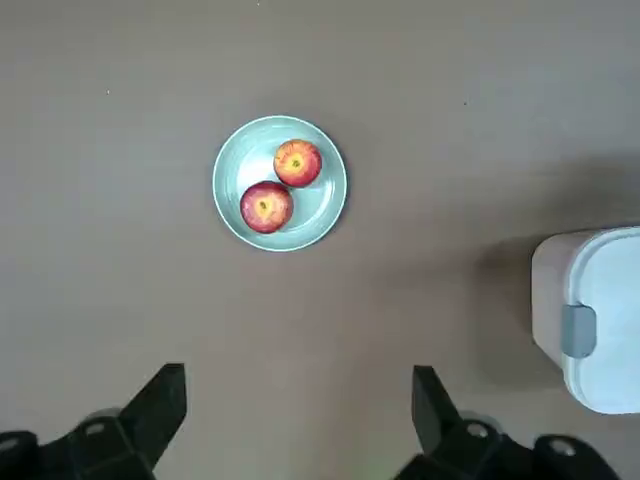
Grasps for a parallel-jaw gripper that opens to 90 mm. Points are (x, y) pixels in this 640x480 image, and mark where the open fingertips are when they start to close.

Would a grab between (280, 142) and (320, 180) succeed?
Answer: Yes

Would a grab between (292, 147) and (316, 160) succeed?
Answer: No

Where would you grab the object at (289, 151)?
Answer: [[279, 187], [317, 140]]

